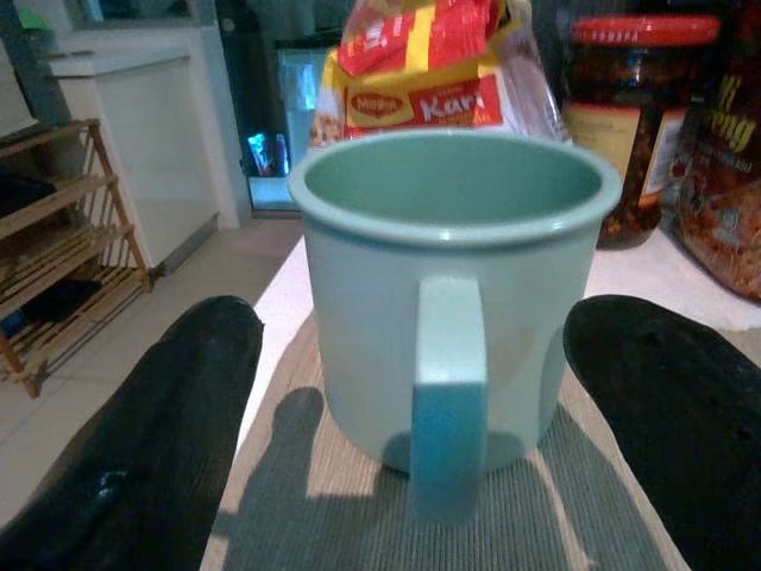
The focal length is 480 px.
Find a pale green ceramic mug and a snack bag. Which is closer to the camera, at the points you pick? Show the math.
Pale green ceramic mug: at (450, 238), depth ≈ 9.4 cm
Snack bag: at (416, 64), depth ≈ 15.9 cm
Depths: 9.4 < 15.9
Answer: pale green ceramic mug
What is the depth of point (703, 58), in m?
0.208
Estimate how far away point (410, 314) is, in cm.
10.5
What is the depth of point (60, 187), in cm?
127.7
